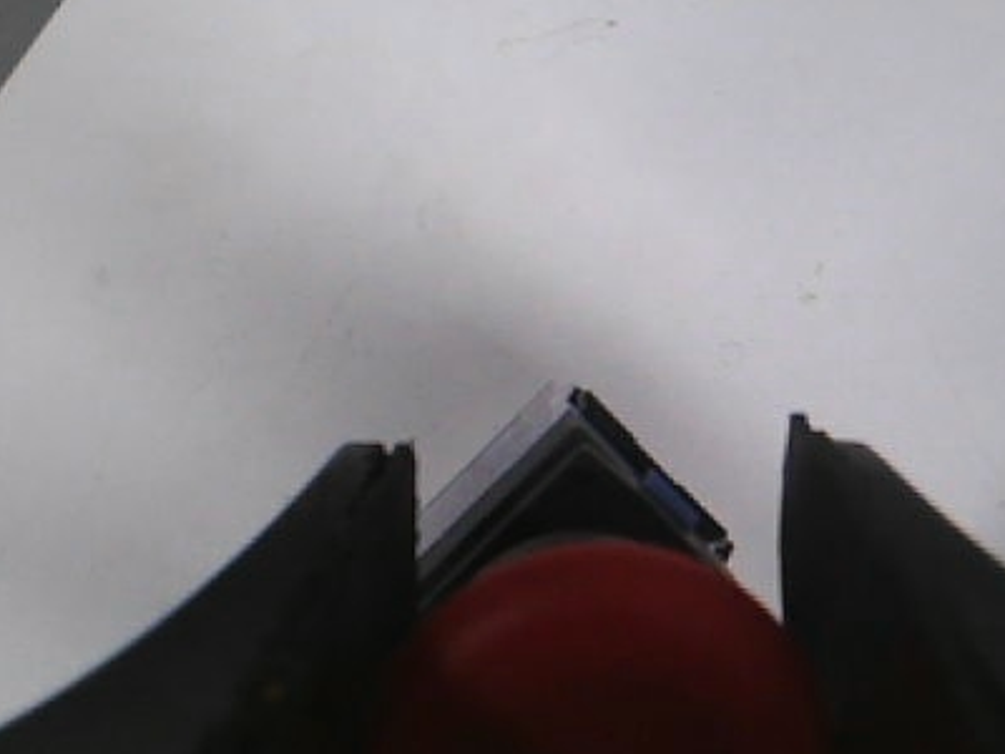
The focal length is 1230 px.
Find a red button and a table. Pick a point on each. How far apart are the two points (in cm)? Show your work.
Red button: pixel (599, 715), depth ≈ 9.9 cm
Table: pixel (792, 74), depth ≈ 25.8 cm
Gap across the image ≈ 8.4 cm
Depth gap = 25.8 − 9.9 = 15.9 cm
Distance = √(gap across the image² + depth gap²) = √(8.4² + 15.9²) = 18.0 cm
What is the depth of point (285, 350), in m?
0.244
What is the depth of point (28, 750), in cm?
7.0
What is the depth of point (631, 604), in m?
0.104
